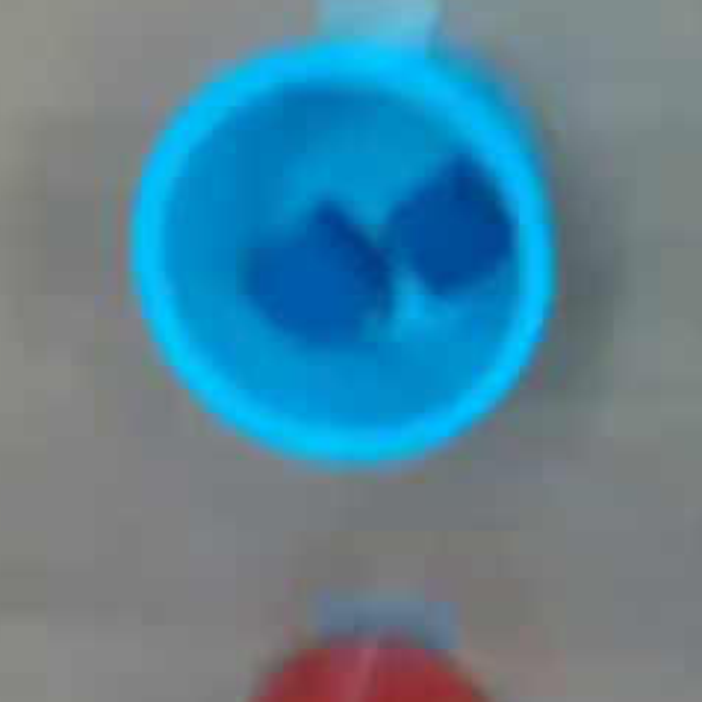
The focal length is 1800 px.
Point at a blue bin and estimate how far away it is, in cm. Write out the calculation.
Position in the image: (361, 131)
Endpoints: (343, 39), (343, 461)
Span in pixels = 461 − 39 = 422 px
Physical span ≈ 10.4 cm
Depth = focal length × physical span / span in pixels = 1800 × 10.4 / 422 = 44.4 cm
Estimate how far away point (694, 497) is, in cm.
51.6
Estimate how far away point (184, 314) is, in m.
0.436
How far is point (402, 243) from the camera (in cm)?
46.8
